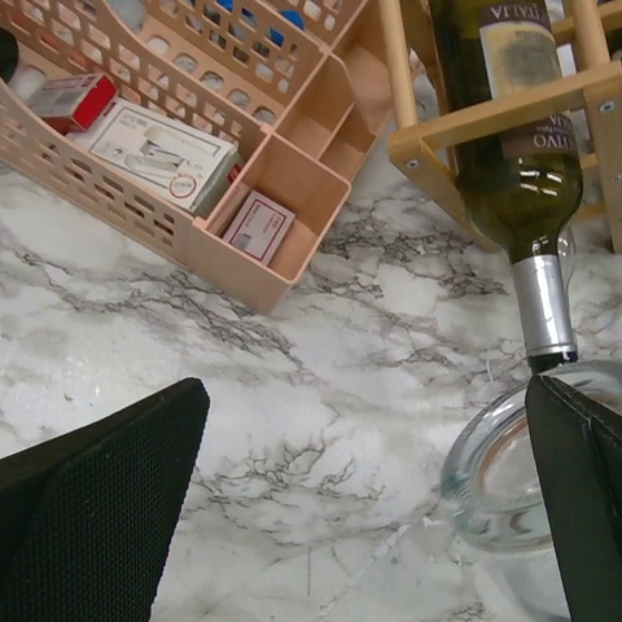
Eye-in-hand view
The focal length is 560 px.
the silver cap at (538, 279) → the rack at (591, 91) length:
0.103 metres
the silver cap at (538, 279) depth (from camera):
0.324 metres
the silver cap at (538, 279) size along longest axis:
0.056 metres
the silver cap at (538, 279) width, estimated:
0.028 metres
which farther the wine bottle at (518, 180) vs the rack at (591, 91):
the wine bottle
